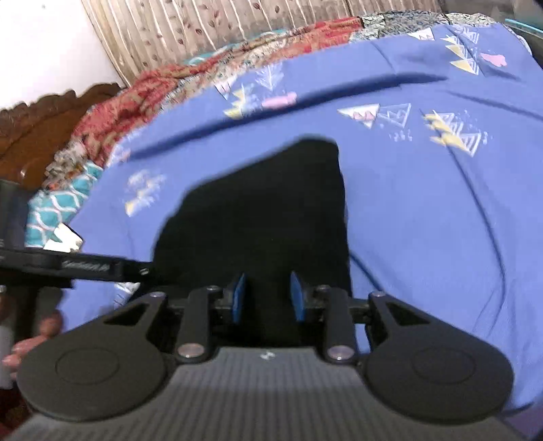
quick q: the red patterned blanket at (143, 95) under 200 cm from the cam? Return a boolean.
True

I need to know: is the surface at (363, 55) nearer the camera than the surface at (401, 414) is? Return a boolean.
False

What's the depth of the surface at (175, 16) in this frame? A rough figure will do. Reply in plain English.
The camera is 105 cm from the surface at (175, 16).

